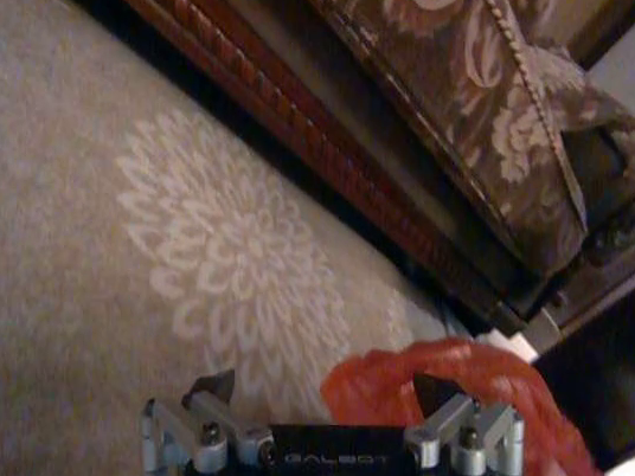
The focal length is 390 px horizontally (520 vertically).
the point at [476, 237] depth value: 108 centimeters
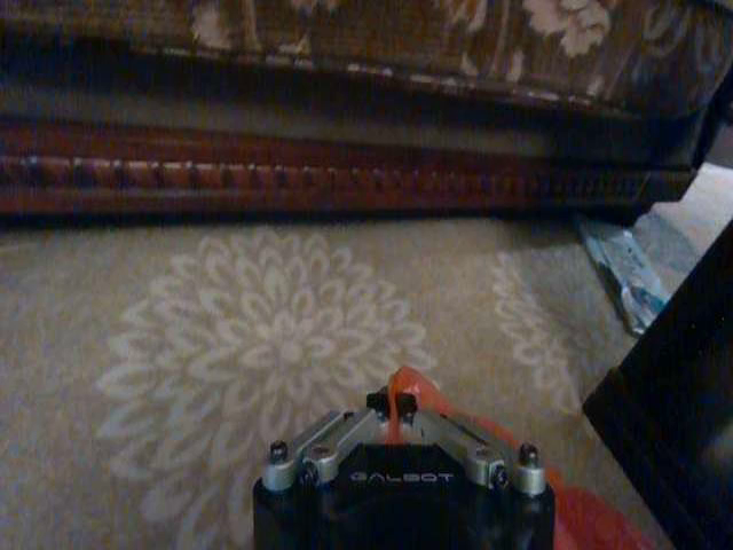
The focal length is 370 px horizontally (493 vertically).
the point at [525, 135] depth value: 74 centimeters
